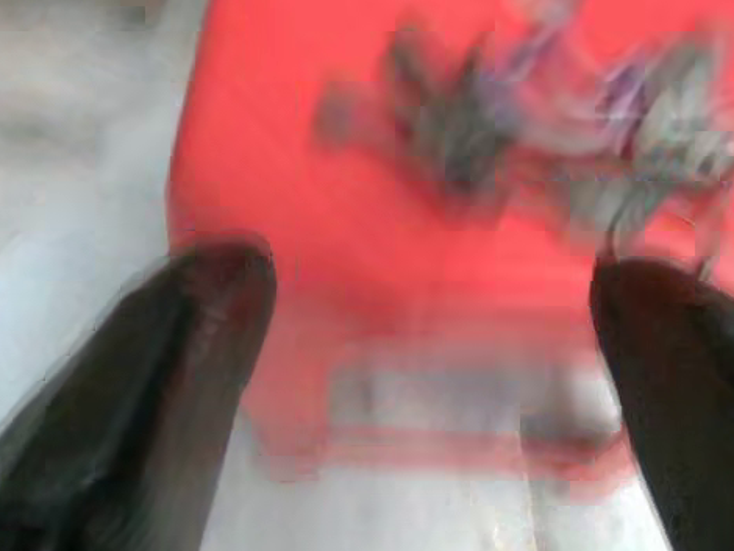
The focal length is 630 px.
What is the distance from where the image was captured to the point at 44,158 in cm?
76.6

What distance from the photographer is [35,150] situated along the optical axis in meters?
0.770

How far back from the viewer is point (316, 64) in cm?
22.4

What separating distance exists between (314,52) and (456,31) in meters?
0.053

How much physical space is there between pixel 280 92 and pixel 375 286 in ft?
0.261

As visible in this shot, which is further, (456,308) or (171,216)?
(171,216)

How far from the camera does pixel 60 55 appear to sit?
2.657 feet

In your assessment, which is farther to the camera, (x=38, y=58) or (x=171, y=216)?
(x=38, y=58)

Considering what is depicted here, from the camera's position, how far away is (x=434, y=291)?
19.4 cm

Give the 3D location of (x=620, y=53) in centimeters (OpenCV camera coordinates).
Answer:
(9.2, -8.1, 22.1)

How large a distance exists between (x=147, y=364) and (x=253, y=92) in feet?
0.572

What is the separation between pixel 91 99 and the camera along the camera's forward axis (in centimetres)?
79.0

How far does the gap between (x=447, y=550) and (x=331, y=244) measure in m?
0.463

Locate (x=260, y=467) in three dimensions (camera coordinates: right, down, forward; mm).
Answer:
(-100, 179, 600)

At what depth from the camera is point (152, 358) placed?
6.5 centimetres

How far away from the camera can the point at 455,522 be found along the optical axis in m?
0.583

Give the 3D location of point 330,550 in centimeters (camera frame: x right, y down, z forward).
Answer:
(-3.3, 24.6, 57.6)

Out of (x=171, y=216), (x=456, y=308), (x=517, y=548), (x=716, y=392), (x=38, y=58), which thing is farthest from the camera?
(x=38, y=58)

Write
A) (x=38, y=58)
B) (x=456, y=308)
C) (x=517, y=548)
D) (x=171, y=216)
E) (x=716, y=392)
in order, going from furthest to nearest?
1. (x=38, y=58)
2. (x=517, y=548)
3. (x=171, y=216)
4. (x=456, y=308)
5. (x=716, y=392)

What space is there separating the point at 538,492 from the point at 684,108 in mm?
463

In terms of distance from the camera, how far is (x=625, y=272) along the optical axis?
0.306 feet

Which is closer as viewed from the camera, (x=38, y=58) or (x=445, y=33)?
(x=445, y=33)

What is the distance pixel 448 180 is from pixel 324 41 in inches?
2.88
